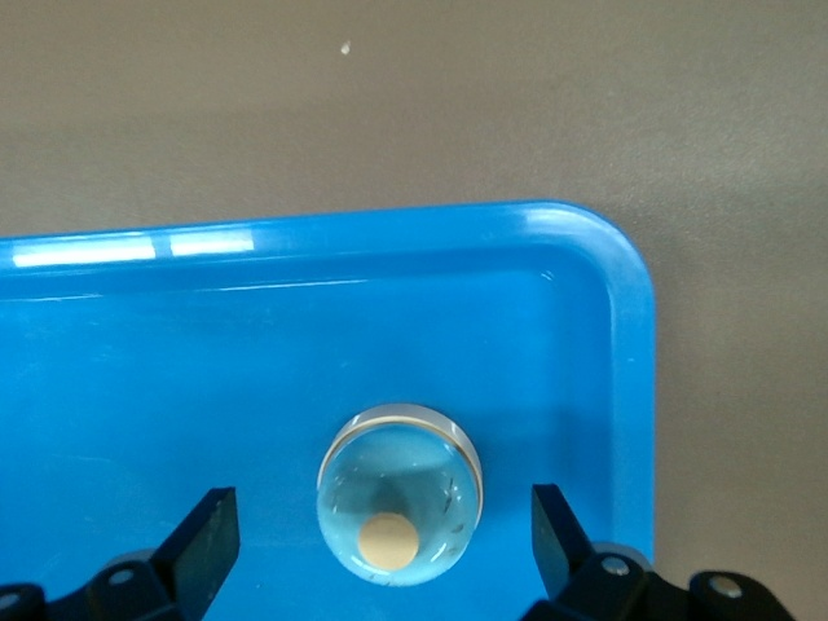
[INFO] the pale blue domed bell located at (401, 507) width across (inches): 2.4
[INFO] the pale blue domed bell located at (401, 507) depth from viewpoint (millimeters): 166
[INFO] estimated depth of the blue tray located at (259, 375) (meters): 0.204
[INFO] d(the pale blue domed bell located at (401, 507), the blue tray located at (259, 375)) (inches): 3.2
